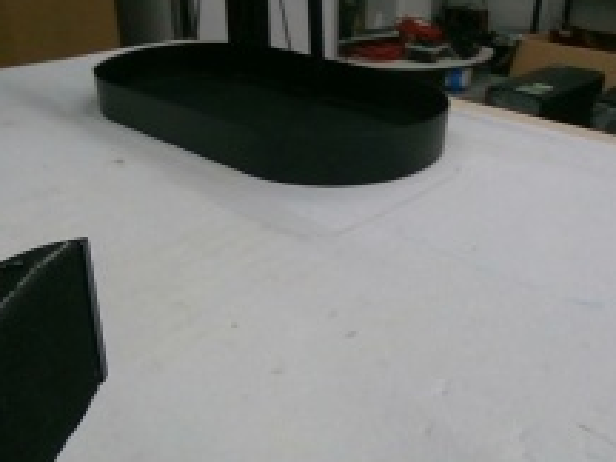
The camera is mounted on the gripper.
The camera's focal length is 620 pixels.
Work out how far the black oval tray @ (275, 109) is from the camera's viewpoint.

47.6 centimeters.

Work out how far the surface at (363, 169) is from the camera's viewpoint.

34.8 centimeters.

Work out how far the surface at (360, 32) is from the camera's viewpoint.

296.2 centimeters.

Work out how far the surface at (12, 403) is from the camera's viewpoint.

6.8 centimeters.

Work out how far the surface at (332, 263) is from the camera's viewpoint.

27.7 centimeters.

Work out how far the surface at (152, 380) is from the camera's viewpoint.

21.0 centimeters.

